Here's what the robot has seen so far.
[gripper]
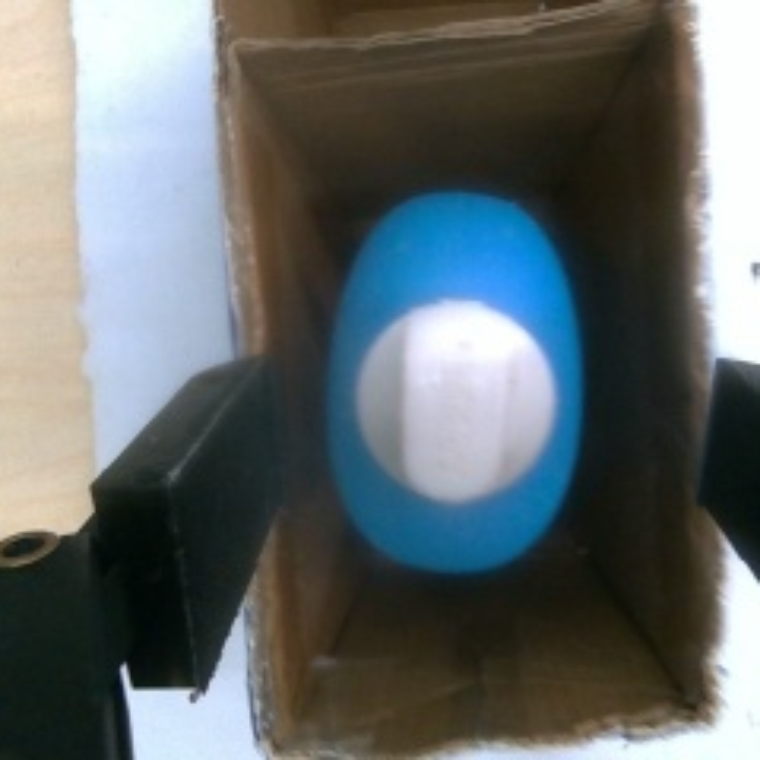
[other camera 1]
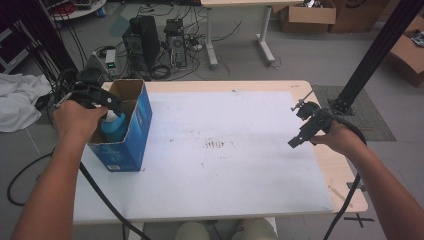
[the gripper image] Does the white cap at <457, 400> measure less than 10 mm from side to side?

no

